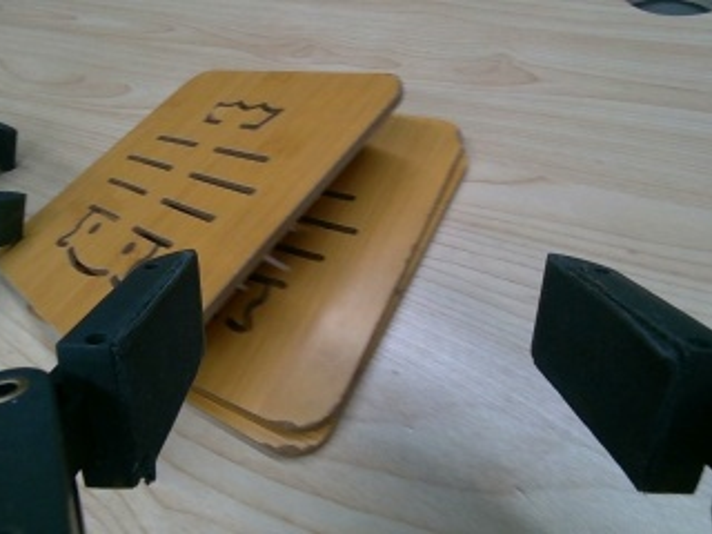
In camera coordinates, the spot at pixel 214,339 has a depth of 0.161 meters.
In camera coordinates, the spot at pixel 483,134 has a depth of 0.211 meters.
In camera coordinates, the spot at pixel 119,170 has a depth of 0.203 meters.
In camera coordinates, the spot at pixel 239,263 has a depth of 0.142 meters.
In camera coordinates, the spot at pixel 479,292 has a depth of 0.166 meters.
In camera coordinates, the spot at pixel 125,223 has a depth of 0.178 meters.
